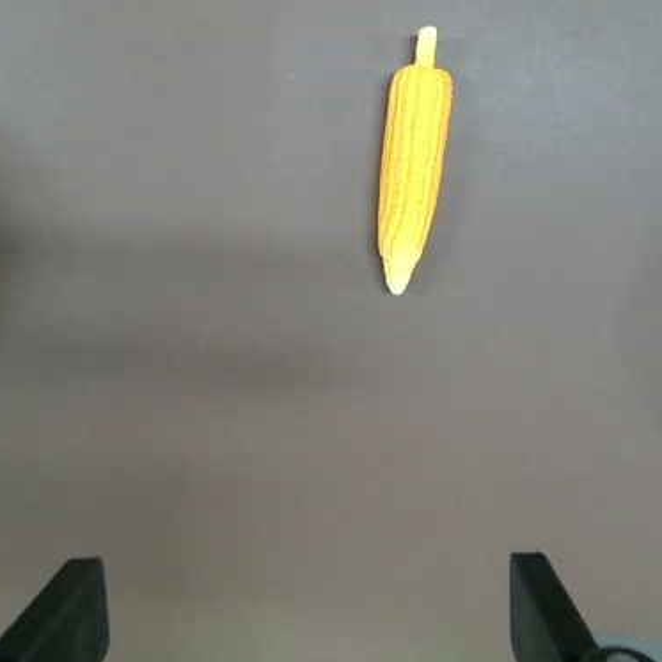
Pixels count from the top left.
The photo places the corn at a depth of 52.1 centimeters.
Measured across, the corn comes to 4.9 centimeters.
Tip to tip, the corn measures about 21.2 centimeters.
